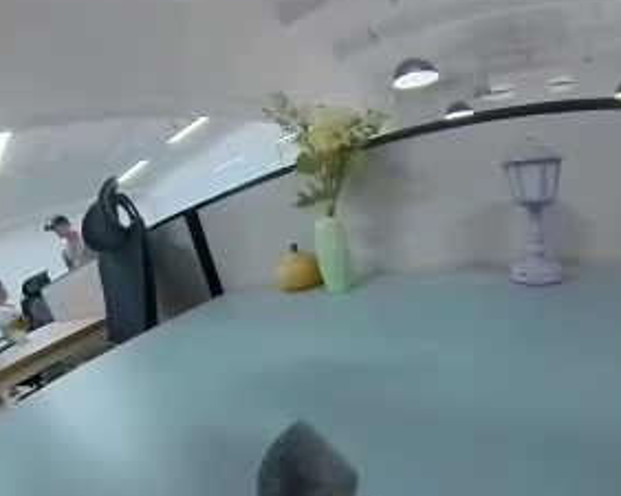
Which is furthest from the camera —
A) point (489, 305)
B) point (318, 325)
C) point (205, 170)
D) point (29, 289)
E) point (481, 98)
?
point (205, 170)

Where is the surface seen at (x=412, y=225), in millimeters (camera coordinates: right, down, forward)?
(174, -42, 575)

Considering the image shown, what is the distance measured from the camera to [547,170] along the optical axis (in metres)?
0.359

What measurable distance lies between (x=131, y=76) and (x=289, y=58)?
155.6cm

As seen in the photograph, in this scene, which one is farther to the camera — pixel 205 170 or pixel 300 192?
pixel 205 170

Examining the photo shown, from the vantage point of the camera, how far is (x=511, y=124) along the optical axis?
463mm

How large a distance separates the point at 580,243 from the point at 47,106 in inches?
99.04

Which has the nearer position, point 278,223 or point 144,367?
point 144,367

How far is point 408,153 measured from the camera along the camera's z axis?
0.557 meters

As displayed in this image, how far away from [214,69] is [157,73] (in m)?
0.483

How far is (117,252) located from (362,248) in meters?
0.663

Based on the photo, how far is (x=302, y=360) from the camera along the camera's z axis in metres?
0.313

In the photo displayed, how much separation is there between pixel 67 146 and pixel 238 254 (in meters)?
3.437

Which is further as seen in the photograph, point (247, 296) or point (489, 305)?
point (247, 296)

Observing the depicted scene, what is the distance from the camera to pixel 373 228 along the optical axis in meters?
0.616

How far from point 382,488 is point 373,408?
0.241 feet

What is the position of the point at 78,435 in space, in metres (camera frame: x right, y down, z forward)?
(-0.242, 0.173, 0.254)

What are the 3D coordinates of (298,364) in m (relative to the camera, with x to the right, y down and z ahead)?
(-0.012, 0.112, 0.305)

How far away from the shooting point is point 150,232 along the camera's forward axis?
946 mm

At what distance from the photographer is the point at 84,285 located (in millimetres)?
1237

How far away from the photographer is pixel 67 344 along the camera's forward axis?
2.999 feet

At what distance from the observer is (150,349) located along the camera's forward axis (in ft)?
1.615

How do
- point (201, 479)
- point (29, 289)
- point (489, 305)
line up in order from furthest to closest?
point (29, 289) → point (489, 305) → point (201, 479)
